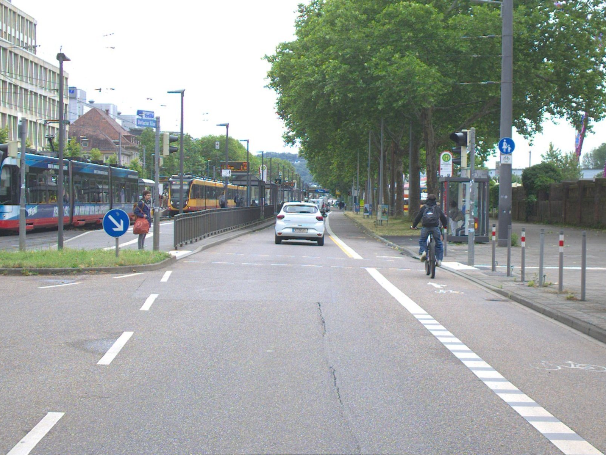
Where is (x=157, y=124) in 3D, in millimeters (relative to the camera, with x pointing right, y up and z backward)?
(-3667, 2587, -32778)

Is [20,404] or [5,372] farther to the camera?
[5,372]

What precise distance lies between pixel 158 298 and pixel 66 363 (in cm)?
795

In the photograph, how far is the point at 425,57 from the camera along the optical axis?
2368 inches

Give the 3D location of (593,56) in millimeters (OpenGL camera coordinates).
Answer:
(14383, 8380, -64232)

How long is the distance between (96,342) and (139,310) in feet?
12.9

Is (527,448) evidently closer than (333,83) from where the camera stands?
Yes

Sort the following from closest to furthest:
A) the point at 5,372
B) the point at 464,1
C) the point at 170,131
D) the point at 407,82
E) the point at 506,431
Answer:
the point at 506,431 < the point at 5,372 < the point at 170,131 < the point at 407,82 < the point at 464,1

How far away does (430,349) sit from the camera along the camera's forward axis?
1470 centimetres

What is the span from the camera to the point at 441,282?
87.3ft

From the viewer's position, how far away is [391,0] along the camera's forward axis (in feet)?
206

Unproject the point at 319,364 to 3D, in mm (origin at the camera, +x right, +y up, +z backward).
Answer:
(165, -1360, -12939)

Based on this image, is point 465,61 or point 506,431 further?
point 465,61

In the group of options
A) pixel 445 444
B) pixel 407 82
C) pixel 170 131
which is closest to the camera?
pixel 445 444

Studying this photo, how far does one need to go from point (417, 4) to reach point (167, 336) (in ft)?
153

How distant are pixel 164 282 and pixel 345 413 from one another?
14.3 m

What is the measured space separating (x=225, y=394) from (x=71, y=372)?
6.10 ft

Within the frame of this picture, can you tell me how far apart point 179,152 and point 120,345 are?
63.5ft

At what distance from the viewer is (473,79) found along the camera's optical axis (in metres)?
62.5

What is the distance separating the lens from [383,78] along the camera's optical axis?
62235mm

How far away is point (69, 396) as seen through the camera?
1037 centimetres

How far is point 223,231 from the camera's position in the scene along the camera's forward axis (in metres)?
47.4

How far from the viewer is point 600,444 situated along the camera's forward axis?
895 centimetres
